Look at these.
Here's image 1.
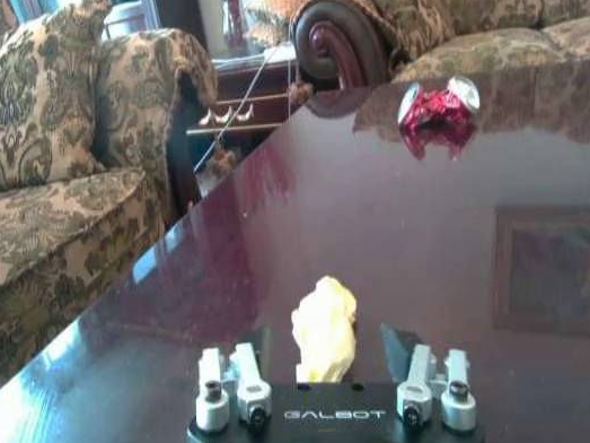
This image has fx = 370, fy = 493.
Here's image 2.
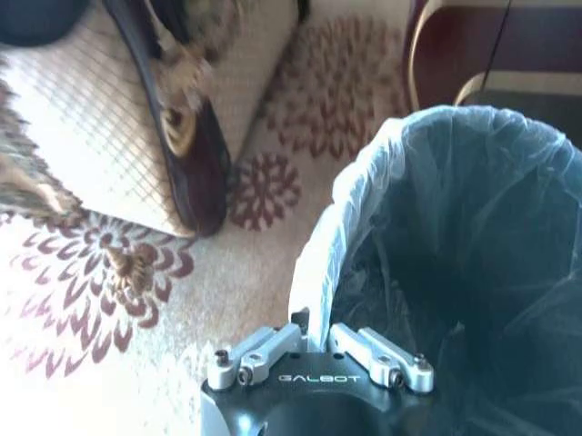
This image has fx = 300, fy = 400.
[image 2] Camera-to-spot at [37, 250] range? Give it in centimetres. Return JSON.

{"value_cm": 79.8}

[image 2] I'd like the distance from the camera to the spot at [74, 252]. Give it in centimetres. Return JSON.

{"value_cm": 77.9}

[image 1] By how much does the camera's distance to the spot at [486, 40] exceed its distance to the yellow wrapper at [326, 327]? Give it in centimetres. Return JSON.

{"value_cm": 102.8}

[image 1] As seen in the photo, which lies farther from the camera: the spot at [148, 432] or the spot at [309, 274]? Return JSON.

{"value": "spot at [309, 274]"}

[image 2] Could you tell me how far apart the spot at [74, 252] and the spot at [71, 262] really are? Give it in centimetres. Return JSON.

{"value_cm": 2.4}

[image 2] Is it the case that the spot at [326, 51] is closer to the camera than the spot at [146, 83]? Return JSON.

{"value": false}

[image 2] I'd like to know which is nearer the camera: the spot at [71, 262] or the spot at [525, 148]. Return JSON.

{"value": "spot at [525, 148]"}

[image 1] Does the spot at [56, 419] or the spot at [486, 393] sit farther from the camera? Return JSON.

{"value": "spot at [56, 419]"}

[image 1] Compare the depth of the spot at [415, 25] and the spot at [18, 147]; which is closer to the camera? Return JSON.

{"value": "spot at [18, 147]"}

